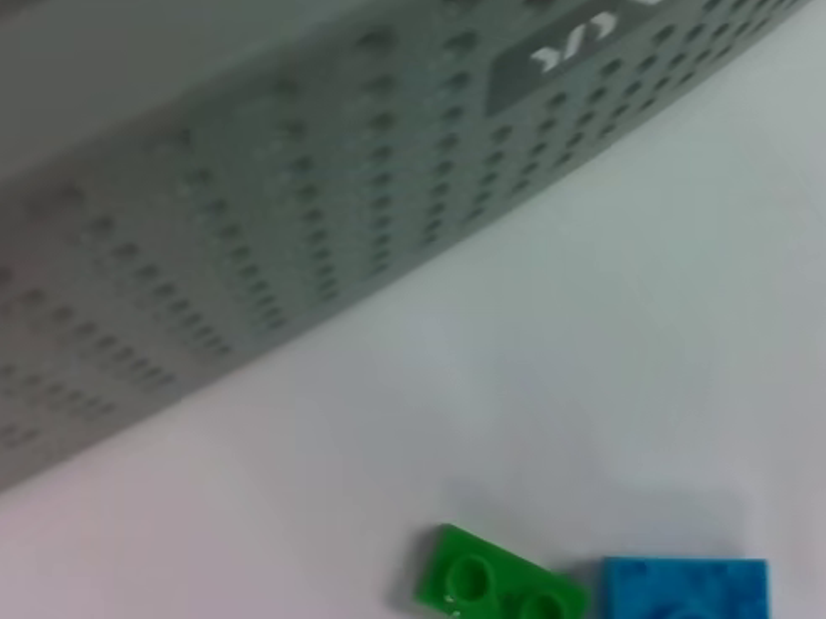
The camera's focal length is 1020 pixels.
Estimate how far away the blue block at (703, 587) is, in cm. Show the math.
Physical span ≈ 3.4 cm
Edge pixels: (598, 587), (768, 587)
Span in the image = 768 - 598 = 170 px
Distance from the camera = focal length * physical span / span in the image = 1020 * 3.4 / 170 = 20.4 cm
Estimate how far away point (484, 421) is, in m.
0.21
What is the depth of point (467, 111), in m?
0.13
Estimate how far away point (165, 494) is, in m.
0.20
